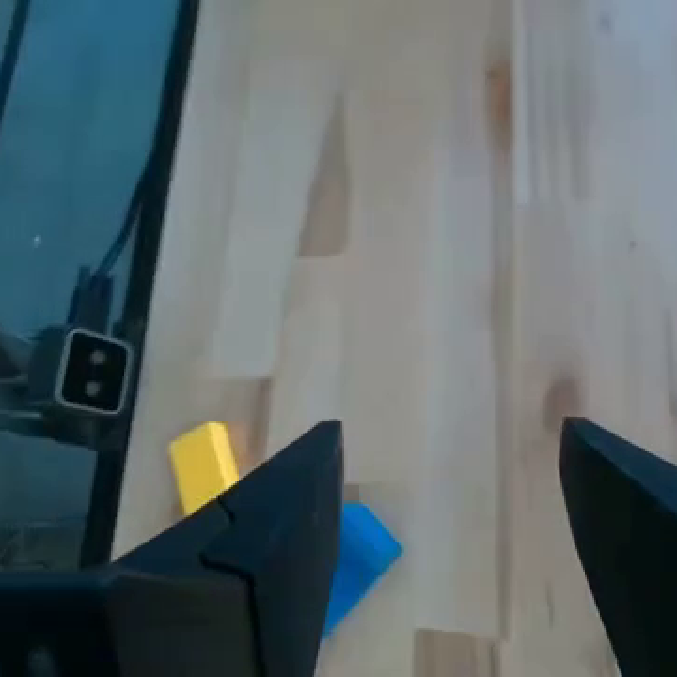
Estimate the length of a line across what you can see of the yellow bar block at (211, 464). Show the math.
True size: about 3.2 cm
Opposite edges: (176, 474), (234, 459)
Size in the image = sqrt((234 - 176)^2 + (474 - 459)^2) = 60 px
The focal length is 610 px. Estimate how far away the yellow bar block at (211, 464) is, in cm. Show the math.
Distance from the camera = focal length * true size / size in the image = 610 * 3.2 / 60 = 32.5 cm
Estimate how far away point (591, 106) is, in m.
0.318
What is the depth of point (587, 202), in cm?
30.5
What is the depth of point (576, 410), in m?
0.281
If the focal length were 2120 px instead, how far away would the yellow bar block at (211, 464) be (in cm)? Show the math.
Distance from the camera = focal length * true size / size in the image = 2120 * 3.2 / 60 = 113.1 cm
